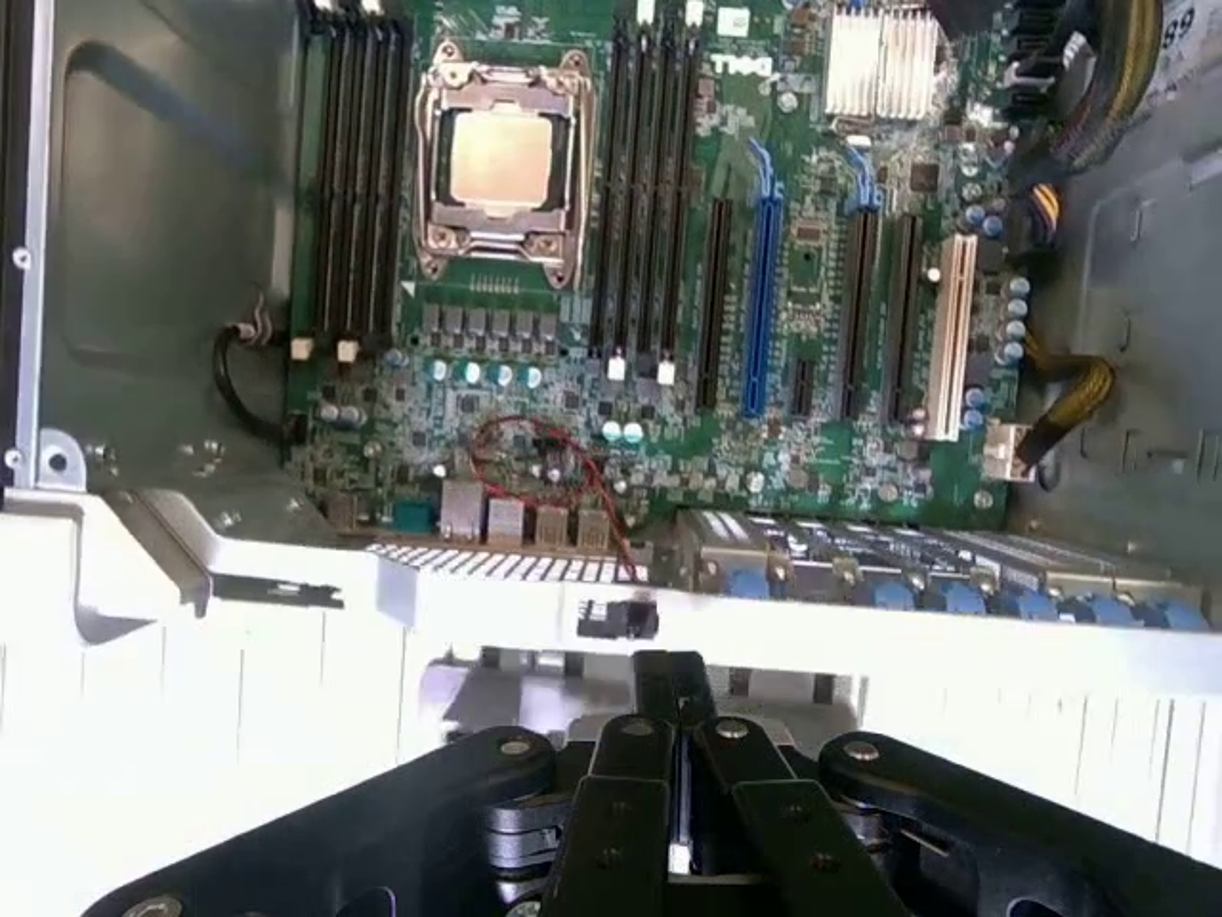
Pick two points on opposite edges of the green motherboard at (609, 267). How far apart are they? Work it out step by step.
Real span ≈ 31.1 cm
Edge pixels: (294, 267), (1007, 267)
Span in pixels = 1007 − 294 = 713 px
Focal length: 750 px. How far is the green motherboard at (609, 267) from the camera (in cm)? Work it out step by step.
Distance from the camera = focal length × real span ÷ span in pixels = 750 × 31.1 ÷ 713 = 32.7 cm
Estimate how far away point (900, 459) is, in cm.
32.9
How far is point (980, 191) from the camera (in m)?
0.319
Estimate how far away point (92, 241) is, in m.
0.221
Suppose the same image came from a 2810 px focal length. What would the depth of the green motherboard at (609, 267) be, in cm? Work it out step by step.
Distance from the camera = focal length × real span ÷ span in pixels = 2810 × 31.1 ÷ 713 = 122.6 cm
